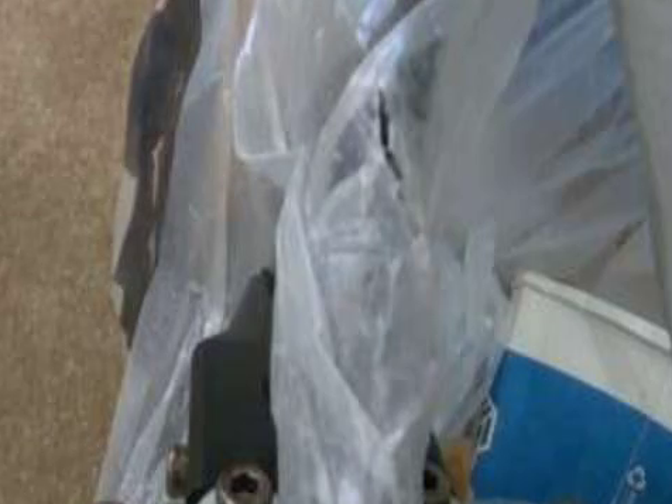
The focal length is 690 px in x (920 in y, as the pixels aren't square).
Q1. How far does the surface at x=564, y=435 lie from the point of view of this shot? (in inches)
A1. Around 9.4 inches.

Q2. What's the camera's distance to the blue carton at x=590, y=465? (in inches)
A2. The blue carton at x=590, y=465 sits about 9.3 inches away.

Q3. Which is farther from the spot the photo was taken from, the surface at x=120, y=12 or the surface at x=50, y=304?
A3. The surface at x=120, y=12 is the more distant one.

